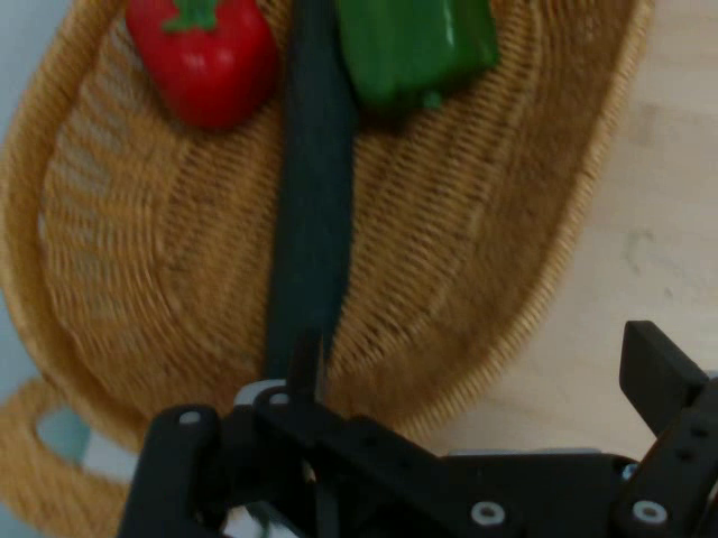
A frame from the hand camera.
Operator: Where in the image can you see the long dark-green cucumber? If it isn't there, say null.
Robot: 311,213
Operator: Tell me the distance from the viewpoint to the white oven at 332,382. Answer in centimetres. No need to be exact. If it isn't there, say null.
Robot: null
